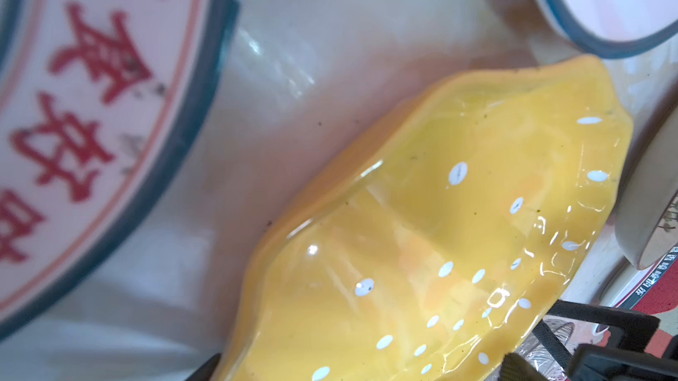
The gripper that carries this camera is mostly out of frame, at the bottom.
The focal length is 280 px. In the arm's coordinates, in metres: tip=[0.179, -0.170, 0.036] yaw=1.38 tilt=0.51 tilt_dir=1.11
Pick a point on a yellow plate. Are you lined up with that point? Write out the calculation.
Yellow plate: at (351, 292)
Spot straight below the gripper: (332, 308)
Offset right in the picture ≈ 0.003 m
Offset up in the picture ≈ 0.019 m
Picture right, in the arm's axes = (cos(yaw), sin(yaw)) = (cos(1.38), sin(1.38)) = (0.190, 0.982)
Picture up, in the arm's axes = (-sin(yaw), cos(yaw)) = (-0.982, 0.190)
Move = offset right × picture right + offset up × picture up = 0.003 × (0.190, 0.982) + 0.019 × (-0.982, 0.190) = (-0.018, 0.007) m
New position = tip + move = (0.179, -0.170) + (-0.018, 0.007) = (0.161, -0.163) m
Length of the move = √((-0.018)² + 0.007²) = 0.019 m
Lined up (within 0.02 m)? 0.019 < 0.02, so yes
